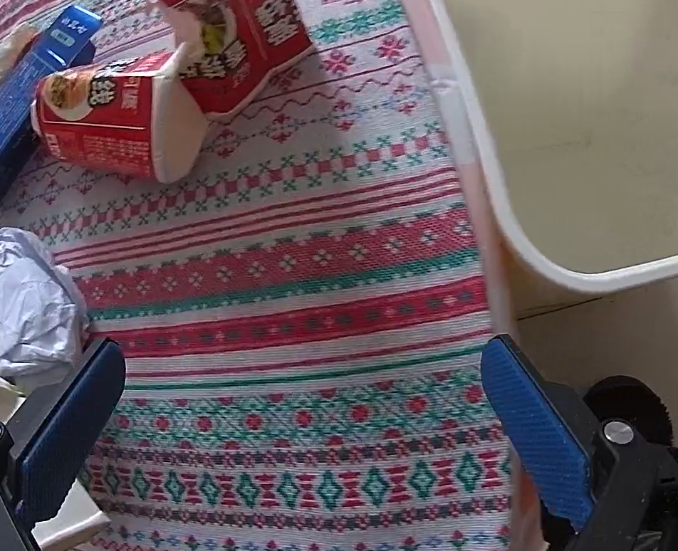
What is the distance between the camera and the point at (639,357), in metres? 0.379 m
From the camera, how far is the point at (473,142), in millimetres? 184 mm
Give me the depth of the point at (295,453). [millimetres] 174 mm
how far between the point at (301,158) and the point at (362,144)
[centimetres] 2.9 cm
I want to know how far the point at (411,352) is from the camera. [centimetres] 17.2 cm
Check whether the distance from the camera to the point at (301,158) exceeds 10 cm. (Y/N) Y
